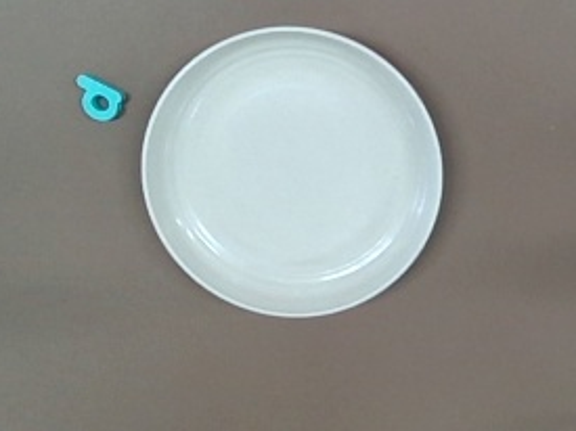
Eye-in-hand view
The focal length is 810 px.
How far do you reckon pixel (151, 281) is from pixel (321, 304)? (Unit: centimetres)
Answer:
approx 12.5 cm
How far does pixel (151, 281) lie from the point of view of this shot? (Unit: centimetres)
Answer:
Pixel (151, 281) sits about 60.4 cm away.
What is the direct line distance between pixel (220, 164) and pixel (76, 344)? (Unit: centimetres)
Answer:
Approximately 18.1 cm.
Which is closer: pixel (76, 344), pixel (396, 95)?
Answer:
That's pixel (396, 95).
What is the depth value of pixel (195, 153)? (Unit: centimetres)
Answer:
Roughly 56.3 cm.
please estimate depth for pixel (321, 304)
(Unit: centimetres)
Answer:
Approximately 57.3 cm.
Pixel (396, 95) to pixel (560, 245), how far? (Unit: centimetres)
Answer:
That's roughly 15.9 cm.
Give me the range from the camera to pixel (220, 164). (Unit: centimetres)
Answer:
56.5 cm, roughly.
